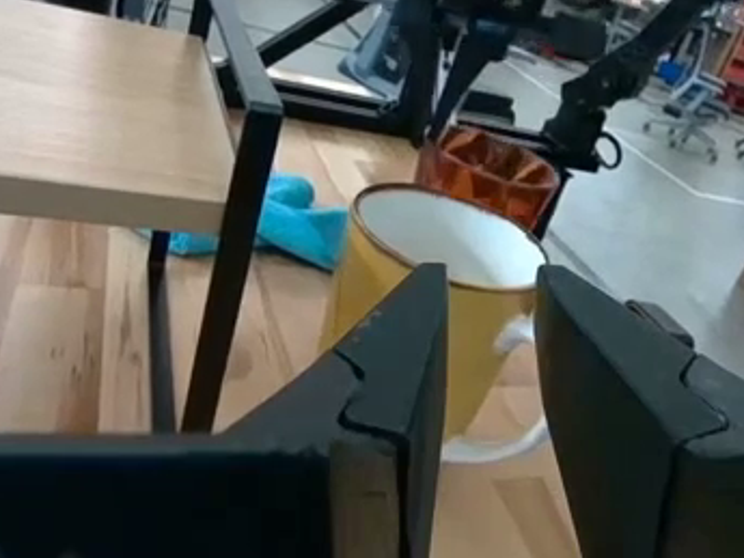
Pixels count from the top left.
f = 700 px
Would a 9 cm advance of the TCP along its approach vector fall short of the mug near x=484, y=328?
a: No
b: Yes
b
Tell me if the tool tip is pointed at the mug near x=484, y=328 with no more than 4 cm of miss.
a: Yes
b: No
b
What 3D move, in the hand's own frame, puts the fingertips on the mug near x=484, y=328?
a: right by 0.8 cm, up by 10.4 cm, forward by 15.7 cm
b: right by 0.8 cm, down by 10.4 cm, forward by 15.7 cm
b
